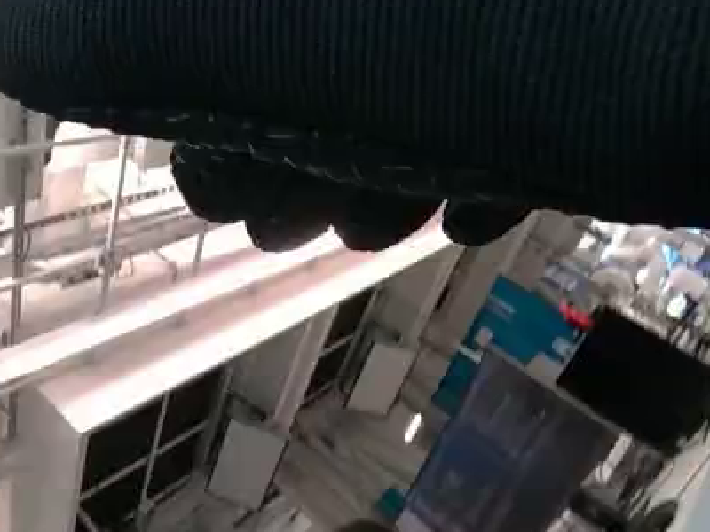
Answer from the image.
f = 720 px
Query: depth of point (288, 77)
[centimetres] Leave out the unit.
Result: 6.6
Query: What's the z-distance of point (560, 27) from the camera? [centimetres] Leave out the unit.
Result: 5.8
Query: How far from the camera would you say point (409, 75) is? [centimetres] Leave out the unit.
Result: 6.3
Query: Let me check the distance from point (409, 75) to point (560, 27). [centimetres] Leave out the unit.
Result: 1.2
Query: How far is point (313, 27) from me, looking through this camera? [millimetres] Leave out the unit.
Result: 64
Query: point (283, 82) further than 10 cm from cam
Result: nope
